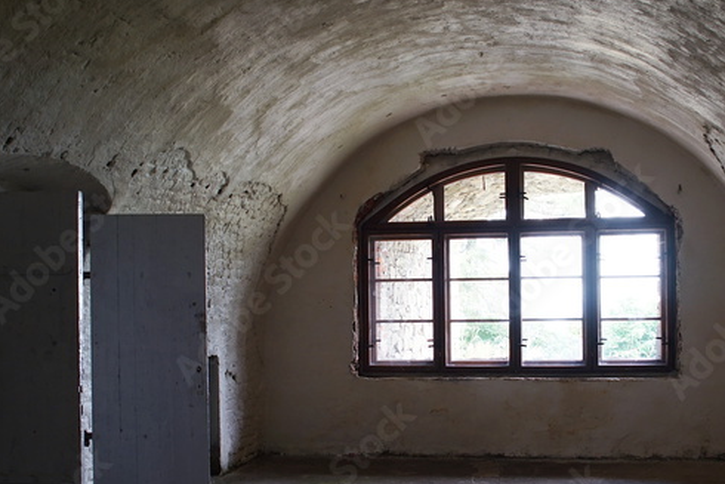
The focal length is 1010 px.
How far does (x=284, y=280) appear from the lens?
907cm

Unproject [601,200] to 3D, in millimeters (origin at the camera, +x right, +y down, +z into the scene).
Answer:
(2068, -354, 8687)

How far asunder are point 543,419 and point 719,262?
197 cm

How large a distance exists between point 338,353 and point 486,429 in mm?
1461

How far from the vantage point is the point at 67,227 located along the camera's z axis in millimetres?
4486

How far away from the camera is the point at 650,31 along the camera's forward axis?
5.61 meters

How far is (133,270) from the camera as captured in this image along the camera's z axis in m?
5.34

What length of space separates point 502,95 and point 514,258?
139 cm

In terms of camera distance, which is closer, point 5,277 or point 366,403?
point 5,277

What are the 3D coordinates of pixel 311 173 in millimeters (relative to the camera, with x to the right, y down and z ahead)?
(-422, -563, 8525)

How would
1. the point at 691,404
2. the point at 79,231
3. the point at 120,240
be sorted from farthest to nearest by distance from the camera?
the point at 691,404, the point at 120,240, the point at 79,231

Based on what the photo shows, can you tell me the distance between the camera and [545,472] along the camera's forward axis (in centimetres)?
793

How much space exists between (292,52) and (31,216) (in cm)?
214

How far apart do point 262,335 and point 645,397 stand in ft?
11.0

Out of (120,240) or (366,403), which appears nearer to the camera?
(120,240)

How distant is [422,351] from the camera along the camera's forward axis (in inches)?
358

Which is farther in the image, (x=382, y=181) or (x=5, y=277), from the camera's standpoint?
(x=382, y=181)

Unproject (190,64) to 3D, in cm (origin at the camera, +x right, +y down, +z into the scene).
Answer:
(-92, -95, 552)

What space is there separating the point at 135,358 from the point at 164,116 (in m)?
1.44

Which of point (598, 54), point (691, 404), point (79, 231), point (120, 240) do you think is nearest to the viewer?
point (79, 231)

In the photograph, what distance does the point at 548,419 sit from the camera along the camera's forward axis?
846 cm

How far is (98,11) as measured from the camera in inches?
176

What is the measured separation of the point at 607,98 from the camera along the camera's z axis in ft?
26.1
